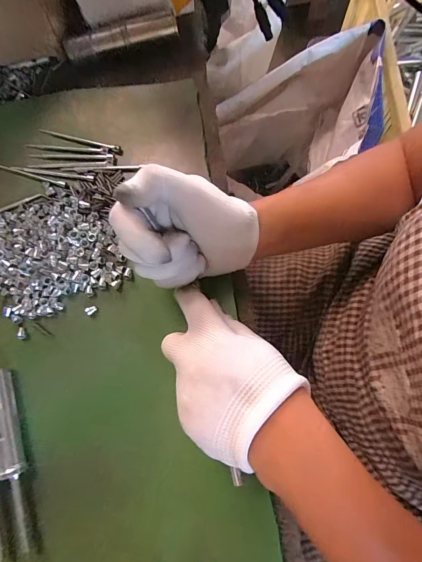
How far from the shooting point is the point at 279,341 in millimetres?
417

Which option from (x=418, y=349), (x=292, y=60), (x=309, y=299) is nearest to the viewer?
(x=418, y=349)

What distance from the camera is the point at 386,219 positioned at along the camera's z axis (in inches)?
11.44

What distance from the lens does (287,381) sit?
20.2cm

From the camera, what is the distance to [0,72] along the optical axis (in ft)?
1.159

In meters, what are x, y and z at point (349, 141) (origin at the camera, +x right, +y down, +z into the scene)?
(0.233, -0.235, 0.505)

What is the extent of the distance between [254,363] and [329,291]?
0.740 feet

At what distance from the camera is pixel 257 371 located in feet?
0.669

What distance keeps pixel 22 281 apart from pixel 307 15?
107.9 cm

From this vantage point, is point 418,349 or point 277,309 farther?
point 277,309

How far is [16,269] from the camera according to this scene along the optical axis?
0.998ft

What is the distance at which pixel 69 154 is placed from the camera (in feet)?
1.072

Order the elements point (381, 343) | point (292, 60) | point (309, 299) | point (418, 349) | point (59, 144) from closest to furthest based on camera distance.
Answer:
point (418, 349) < point (381, 343) < point (59, 144) < point (309, 299) < point (292, 60)

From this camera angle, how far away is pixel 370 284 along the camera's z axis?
1.157 ft

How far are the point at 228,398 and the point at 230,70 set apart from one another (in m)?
0.531

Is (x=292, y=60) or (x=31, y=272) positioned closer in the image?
(x=31, y=272)

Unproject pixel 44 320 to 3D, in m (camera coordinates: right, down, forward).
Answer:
(-0.154, 0.037, 0.300)

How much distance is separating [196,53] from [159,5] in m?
0.056

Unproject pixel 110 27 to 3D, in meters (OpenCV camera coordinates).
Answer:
(-0.103, -0.265, 0.328)

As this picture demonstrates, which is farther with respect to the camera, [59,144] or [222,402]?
[59,144]

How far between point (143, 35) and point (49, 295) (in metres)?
0.289

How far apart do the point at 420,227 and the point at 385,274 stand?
1.82 inches

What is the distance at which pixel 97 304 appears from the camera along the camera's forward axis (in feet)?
0.977
